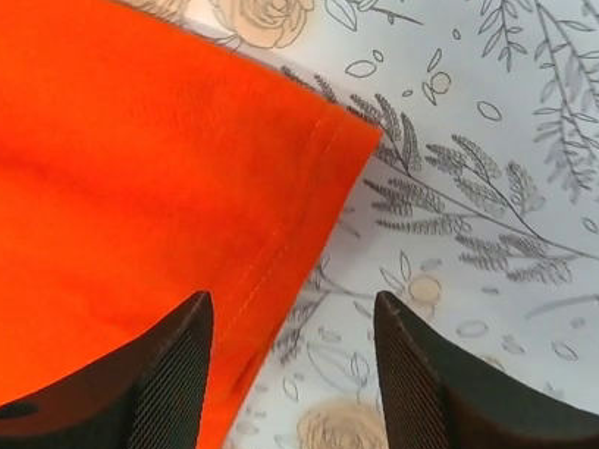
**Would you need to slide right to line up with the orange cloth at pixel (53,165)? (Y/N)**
N

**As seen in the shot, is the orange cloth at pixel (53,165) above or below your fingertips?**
Above

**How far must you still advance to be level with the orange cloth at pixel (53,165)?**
Approx. 63mm

